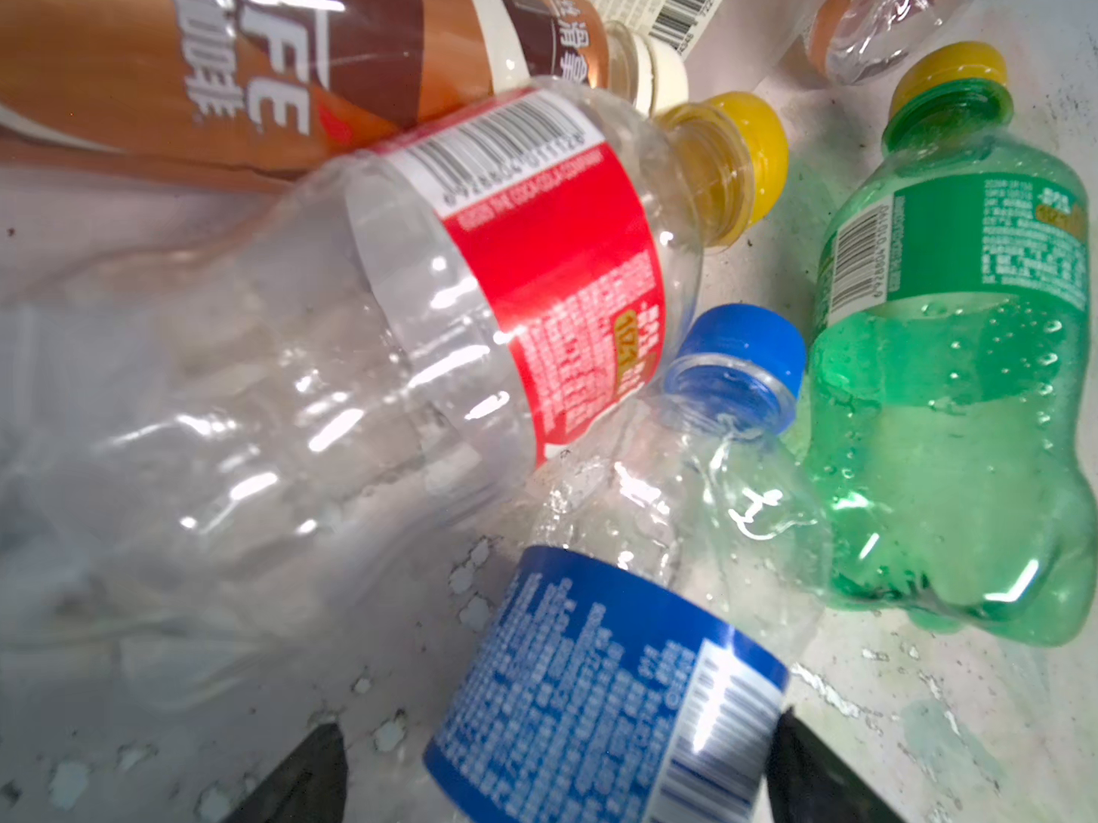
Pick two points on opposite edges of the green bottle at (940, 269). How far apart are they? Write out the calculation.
True size ≈ 15.9 cm
Opposite edges: (932, 54), (955, 629)
Size in pixels = √((955 − 932)² + (629 − 54)²) = 575 px
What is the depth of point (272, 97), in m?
0.085
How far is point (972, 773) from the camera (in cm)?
16.7
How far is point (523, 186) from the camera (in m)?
0.081
